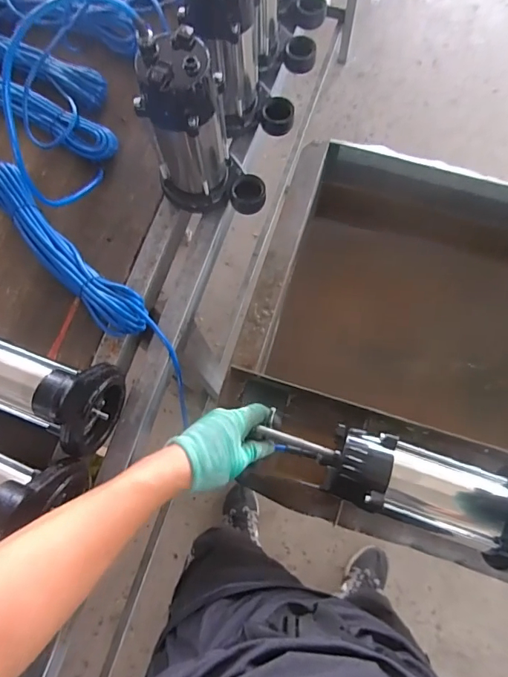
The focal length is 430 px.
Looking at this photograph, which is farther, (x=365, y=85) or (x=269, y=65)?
(x=365, y=85)

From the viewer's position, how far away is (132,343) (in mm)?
664

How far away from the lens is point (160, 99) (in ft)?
1.595

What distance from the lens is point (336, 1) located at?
1.652 metres

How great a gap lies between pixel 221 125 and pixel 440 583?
132.9 centimetres

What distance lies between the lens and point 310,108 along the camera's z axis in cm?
148.1

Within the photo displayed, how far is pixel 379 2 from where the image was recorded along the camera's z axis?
173.7 centimetres

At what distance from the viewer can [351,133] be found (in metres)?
1.650

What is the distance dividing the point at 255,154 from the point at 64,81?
98.2cm

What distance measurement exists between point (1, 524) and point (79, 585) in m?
0.119

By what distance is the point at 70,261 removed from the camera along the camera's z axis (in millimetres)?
617

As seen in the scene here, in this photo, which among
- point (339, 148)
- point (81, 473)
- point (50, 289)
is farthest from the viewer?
point (339, 148)

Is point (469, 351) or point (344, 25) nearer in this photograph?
point (469, 351)

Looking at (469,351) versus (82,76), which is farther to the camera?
(469,351)

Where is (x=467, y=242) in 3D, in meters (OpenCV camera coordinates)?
(0.382, -0.172, 0.763)

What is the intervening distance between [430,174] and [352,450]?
19.43 inches

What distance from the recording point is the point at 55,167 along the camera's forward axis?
28.86 inches

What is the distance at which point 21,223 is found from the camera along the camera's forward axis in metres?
0.640

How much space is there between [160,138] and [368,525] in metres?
0.586

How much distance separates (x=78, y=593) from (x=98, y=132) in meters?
0.646

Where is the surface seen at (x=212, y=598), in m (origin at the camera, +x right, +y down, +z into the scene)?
(-0.048, 0.297, 0.486)

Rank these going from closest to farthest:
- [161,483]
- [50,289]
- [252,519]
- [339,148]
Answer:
[161,483]
[50,289]
[339,148]
[252,519]

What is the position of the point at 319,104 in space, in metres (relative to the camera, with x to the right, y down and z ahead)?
(0.255, -0.911, 1.656)
